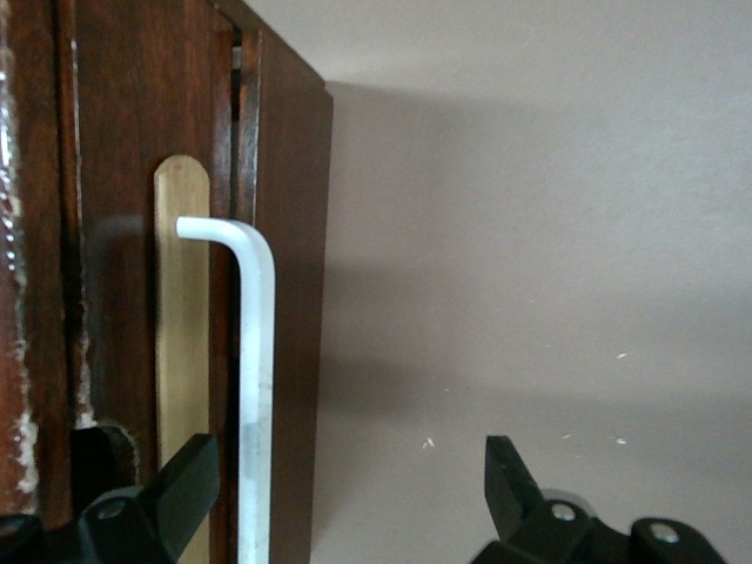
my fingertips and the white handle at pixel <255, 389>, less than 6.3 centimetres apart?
yes
